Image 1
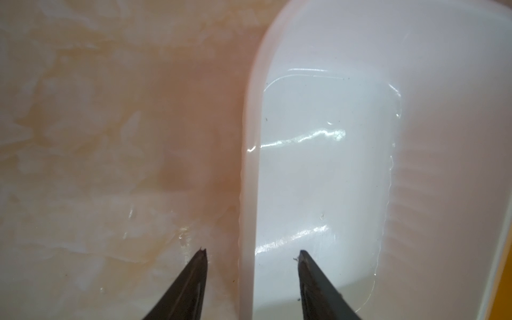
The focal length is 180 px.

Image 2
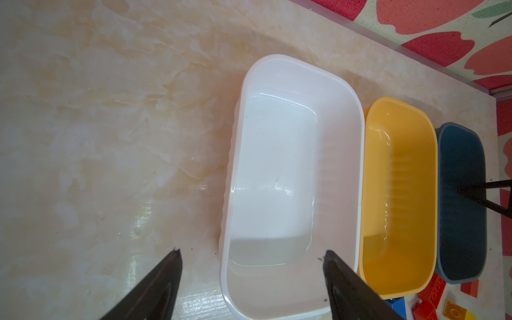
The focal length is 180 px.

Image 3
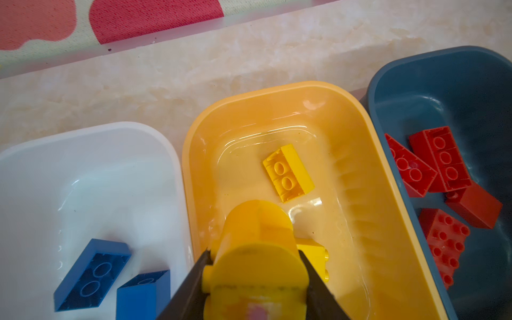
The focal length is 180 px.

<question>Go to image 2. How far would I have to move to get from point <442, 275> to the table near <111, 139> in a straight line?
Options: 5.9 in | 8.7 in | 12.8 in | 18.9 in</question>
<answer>18.9 in</answer>
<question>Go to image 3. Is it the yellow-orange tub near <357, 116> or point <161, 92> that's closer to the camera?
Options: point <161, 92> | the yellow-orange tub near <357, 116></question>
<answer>the yellow-orange tub near <357, 116></answer>
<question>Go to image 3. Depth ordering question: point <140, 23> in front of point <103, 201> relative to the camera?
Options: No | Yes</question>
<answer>No</answer>
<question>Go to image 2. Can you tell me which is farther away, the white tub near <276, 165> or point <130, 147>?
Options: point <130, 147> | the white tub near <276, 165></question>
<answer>the white tub near <276, 165></answer>
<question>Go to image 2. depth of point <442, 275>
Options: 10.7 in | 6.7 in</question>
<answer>10.7 in</answer>
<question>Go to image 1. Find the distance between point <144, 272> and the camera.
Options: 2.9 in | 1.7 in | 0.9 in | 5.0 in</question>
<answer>5.0 in</answer>
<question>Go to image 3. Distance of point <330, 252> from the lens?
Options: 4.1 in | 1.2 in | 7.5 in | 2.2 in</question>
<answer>7.5 in</answer>
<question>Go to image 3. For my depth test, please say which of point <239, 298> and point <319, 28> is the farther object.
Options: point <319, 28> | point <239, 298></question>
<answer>point <319, 28></answer>
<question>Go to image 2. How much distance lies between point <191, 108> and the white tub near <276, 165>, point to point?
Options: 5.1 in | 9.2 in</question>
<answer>5.1 in</answer>
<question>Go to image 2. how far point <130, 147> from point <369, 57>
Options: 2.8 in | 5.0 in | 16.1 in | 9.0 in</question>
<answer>16.1 in</answer>
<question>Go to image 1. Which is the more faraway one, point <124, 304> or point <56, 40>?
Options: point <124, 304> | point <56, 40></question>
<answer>point <124, 304></answer>
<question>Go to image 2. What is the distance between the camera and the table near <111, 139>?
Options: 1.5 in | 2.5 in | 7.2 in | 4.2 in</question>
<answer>7.2 in</answer>
